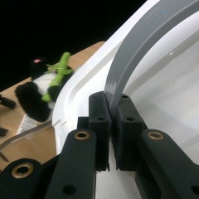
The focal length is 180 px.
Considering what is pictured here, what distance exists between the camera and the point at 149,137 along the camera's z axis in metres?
0.073

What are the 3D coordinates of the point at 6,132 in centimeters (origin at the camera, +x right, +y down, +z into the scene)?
(-21.7, 7.6, 40.7)

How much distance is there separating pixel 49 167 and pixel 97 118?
2.9 cm

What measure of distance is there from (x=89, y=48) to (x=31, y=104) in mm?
426

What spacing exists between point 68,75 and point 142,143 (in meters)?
0.347

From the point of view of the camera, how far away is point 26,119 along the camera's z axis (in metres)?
0.452

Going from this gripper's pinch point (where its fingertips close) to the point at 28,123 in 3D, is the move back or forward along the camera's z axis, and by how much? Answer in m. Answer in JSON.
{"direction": "forward", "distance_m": 0.325}

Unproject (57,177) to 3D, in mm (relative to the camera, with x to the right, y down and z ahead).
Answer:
(-12, 23, 52)

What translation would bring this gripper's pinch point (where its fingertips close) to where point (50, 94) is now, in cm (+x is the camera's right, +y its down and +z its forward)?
(-10.0, -1.5, 23.9)

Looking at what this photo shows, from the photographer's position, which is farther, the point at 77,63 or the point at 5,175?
the point at 77,63

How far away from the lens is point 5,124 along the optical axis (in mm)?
446

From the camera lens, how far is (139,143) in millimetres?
73

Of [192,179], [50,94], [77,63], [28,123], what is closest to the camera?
[192,179]

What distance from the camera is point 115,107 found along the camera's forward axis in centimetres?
9.0

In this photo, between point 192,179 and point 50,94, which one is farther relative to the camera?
point 50,94

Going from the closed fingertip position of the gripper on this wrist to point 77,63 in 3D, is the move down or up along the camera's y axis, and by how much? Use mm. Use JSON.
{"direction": "up", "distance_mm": 134}

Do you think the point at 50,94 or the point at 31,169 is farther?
the point at 50,94

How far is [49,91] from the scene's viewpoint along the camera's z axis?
0.353 meters

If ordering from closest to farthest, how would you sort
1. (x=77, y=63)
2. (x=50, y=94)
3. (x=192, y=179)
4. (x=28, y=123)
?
(x=192, y=179) → (x=50, y=94) → (x=28, y=123) → (x=77, y=63)

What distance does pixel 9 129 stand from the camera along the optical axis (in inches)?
17.00

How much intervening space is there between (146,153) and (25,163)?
1.69 inches

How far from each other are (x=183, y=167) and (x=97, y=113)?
41mm

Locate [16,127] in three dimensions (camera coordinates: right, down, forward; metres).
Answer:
(-0.206, 0.069, 0.435)

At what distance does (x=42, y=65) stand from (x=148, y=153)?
39.9cm

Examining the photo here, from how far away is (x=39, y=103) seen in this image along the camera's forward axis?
357 millimetres

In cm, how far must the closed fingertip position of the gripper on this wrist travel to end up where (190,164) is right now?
6.2

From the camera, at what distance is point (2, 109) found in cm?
49.3
